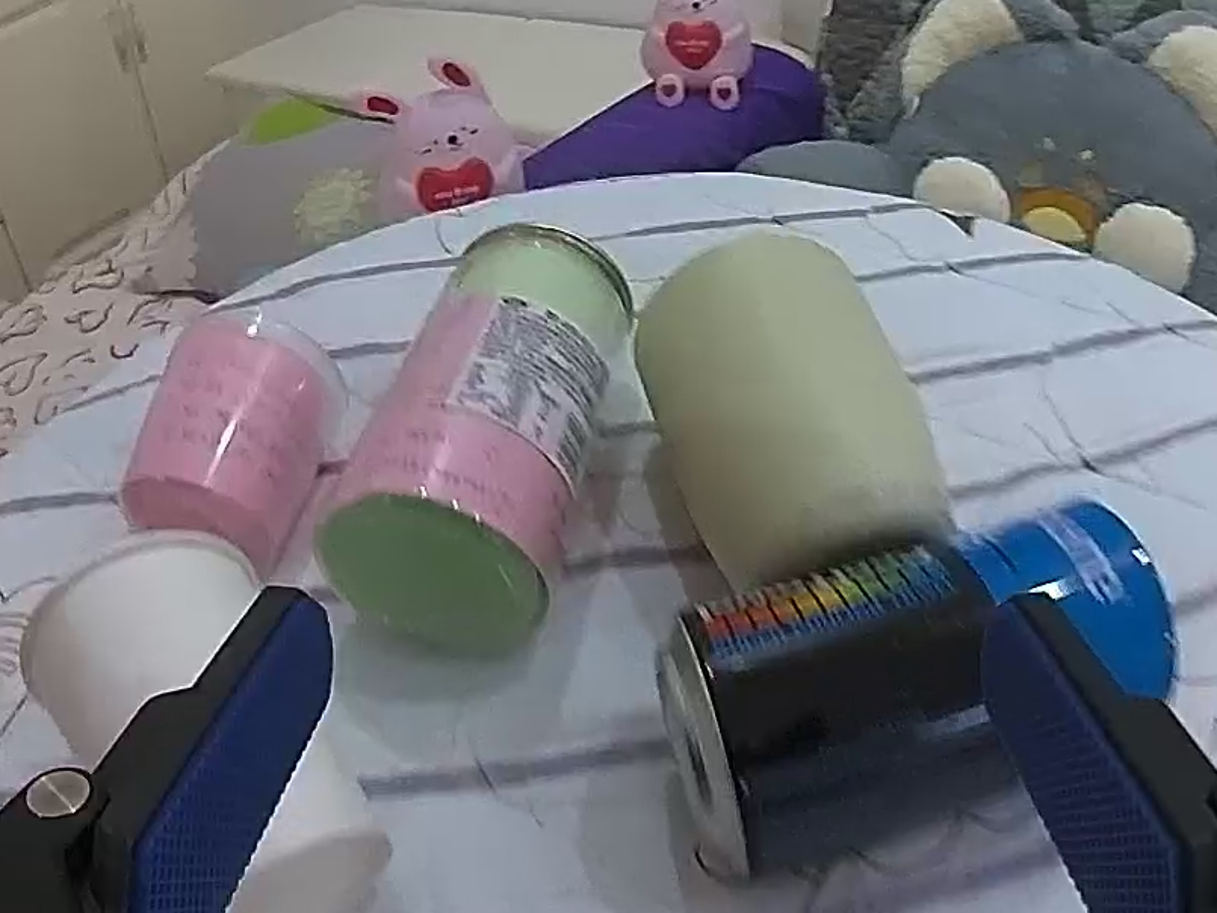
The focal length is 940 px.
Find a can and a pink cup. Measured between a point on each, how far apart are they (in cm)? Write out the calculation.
Can: pixel (445, 523), depth ≈ 22.2 cm
Pink cup: pixel (235, 436), depth ≈ 26.2 cm
Gap across the image ≈ 7.7 cm
Depth gap = 26.2 − 22.2 = 4.0 cm
Straight-line distance = √(gap across the image² + depth gap²) = √(7.7² + 4.0²) = 8.7 cm
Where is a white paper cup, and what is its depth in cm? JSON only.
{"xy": [142, 618], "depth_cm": 18.5}
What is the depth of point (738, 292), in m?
0.269
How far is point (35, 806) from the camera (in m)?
0.065
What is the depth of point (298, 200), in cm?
113.4
